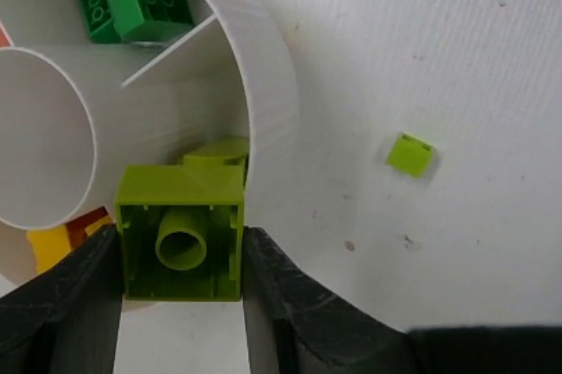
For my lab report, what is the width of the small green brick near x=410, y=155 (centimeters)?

1.7cm

